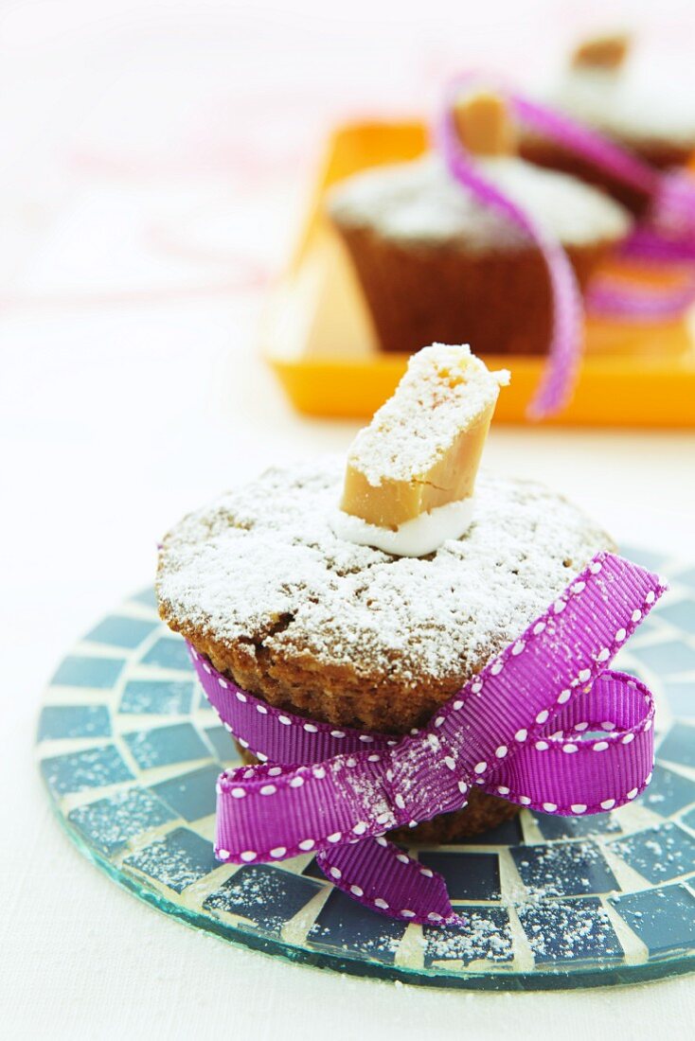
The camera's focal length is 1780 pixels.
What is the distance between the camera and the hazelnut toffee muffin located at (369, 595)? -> It's about 27.5 cm away.
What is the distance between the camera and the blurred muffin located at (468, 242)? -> It's about 45.0 cm away.
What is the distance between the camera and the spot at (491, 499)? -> It's about 30.2 cm away.
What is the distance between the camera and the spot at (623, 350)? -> It's about 49.4 cm away.
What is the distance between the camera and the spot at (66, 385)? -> It's about 48.3 cm away.
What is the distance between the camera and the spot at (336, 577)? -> It's about 27.8 cm away.
